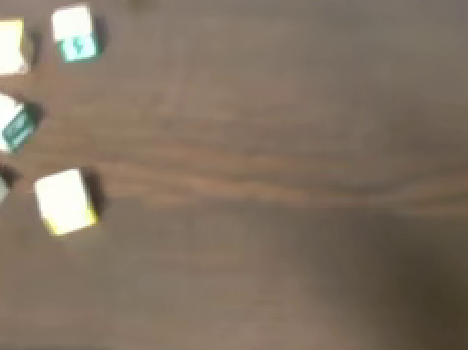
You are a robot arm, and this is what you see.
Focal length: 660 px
The span of the yellow cube at column 62, row 190 from edge to edge is 3 cm.
